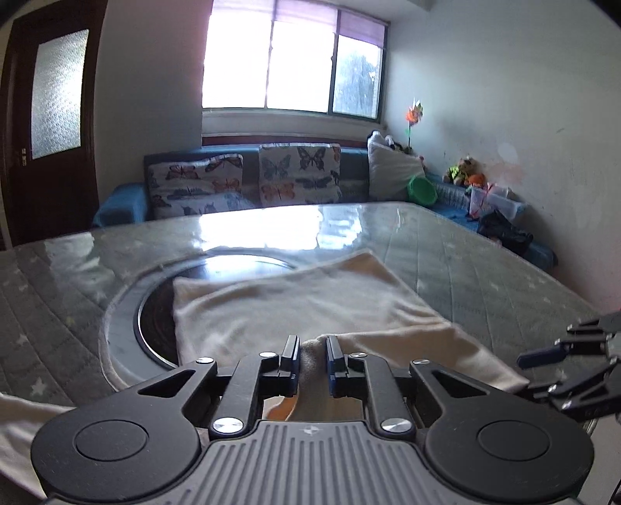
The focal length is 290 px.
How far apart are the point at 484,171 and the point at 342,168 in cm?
122.5

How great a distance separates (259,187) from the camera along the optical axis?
1849mm

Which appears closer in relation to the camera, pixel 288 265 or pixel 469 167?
pixel 288 265

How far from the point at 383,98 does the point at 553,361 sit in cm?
348.6

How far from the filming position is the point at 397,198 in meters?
2.188

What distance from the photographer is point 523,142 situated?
5.327 ft

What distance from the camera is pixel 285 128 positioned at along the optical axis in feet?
8.252

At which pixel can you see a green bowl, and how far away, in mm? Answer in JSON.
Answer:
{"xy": [421, 190], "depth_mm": 2129}

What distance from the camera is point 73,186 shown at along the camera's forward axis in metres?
1.480

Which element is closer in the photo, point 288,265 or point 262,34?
point 288,265

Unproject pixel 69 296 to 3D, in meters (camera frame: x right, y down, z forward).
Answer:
(-0.338, 0.032, 0.294)

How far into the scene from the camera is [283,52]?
224.0 cm

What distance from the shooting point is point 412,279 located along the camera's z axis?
1.351 ft

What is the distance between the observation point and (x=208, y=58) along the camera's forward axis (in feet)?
6.470

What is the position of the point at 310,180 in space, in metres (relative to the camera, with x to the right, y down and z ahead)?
(-0.021, -0.642, 1.931)

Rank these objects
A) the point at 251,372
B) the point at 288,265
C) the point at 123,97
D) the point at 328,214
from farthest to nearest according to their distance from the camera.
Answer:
the point at 123,97 > the point at 328,214 > the point at 288,265 > the point at 251,372

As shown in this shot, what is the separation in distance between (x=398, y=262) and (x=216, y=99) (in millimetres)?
2587

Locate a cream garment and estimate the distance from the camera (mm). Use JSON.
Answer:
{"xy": [303, 307], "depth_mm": 332}

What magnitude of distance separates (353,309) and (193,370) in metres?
0.253
